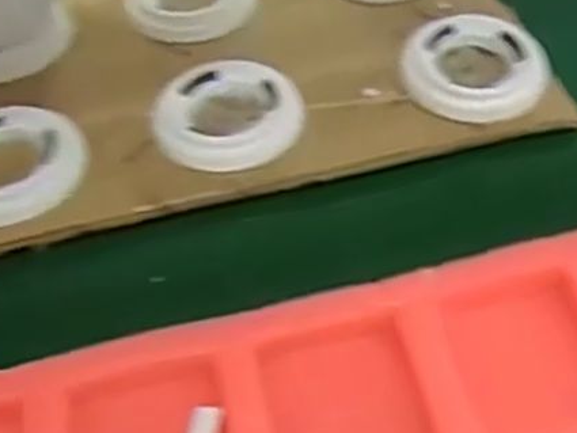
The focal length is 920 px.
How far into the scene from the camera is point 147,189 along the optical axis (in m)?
0.427

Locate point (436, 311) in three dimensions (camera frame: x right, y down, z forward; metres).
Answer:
(0.055, 0.036, 0.342)

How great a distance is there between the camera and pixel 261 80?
0.458m

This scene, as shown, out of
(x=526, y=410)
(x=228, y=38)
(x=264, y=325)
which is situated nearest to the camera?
(x=526, y=410)

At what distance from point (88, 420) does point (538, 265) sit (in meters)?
0.177

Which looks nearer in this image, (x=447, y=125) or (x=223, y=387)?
(x=223, y=387)

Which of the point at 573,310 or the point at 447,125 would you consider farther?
the point at 447,125

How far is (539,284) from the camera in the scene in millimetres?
346

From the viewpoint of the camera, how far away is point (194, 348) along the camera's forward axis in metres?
0.350

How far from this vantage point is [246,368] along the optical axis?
340mm

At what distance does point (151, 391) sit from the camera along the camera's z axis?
339mm

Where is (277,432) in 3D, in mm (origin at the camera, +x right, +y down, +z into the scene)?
(-4, 75, 322)

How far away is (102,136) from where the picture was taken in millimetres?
447

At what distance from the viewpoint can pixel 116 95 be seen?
1.539ft

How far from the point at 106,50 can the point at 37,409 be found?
8.82 inches

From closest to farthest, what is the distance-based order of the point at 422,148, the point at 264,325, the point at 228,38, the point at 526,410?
the point at 526,410, the point at 264,325, the point at 422,148, the point at 228,38

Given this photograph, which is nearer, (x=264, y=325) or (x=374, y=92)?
(x=264, y=325)

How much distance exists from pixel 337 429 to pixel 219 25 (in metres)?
0.259

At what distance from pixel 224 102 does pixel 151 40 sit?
7.6 cm

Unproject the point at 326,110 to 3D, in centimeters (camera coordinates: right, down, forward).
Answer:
(1.9, -5.2, 45.5)

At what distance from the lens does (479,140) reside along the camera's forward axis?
439 millimetres

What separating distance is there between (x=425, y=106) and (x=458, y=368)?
160 mm

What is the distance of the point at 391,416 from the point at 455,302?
5.1 cm
